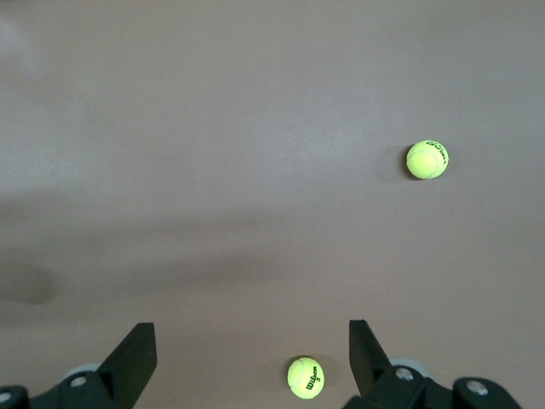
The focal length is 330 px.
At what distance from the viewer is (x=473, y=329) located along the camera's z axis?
25.25 inches

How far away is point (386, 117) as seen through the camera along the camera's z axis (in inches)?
23.52

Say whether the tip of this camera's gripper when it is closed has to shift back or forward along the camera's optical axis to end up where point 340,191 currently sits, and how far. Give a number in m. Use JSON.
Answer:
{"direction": "forward", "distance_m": 0.448}

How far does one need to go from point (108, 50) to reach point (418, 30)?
21.70 inches

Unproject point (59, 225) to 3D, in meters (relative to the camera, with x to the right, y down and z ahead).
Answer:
(-0.404, 0.037, 0.613)

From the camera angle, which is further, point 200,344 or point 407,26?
point 200,344

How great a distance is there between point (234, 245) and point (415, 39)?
19.55 inches

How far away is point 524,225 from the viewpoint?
618 mm

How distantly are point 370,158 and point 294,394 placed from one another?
48.7cm

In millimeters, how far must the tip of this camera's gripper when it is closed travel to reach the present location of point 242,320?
504

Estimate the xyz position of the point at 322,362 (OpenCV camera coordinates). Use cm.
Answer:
(9.4, 31.0, 64.8)

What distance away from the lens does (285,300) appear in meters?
0.633

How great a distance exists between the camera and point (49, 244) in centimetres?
61.7

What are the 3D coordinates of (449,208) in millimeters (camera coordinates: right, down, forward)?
(328, 5, 616)

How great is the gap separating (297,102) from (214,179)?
206mm

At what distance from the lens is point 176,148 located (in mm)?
600

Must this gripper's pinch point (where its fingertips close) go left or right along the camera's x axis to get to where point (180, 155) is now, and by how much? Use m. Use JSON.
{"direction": "left", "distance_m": 0.160}

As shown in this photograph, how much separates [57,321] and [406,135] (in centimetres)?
75.3

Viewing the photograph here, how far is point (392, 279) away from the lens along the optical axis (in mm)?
630

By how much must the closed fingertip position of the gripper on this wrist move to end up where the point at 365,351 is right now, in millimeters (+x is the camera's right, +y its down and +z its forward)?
(44, -6, -43)

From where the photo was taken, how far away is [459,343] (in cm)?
64.4

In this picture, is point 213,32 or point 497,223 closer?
point 213,32

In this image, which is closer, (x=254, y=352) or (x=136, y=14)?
(x=136, y=14)

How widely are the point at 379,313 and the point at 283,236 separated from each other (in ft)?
0.791

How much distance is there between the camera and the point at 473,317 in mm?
639
